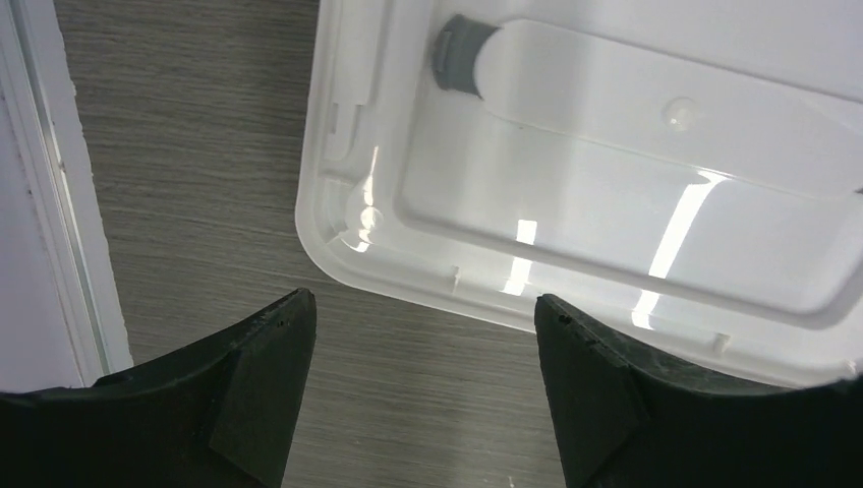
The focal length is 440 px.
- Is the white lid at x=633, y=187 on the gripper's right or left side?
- Right
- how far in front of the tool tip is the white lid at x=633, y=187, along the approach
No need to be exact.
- 0.06m
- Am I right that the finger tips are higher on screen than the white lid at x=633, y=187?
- No
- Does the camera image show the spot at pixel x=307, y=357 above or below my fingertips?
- Below
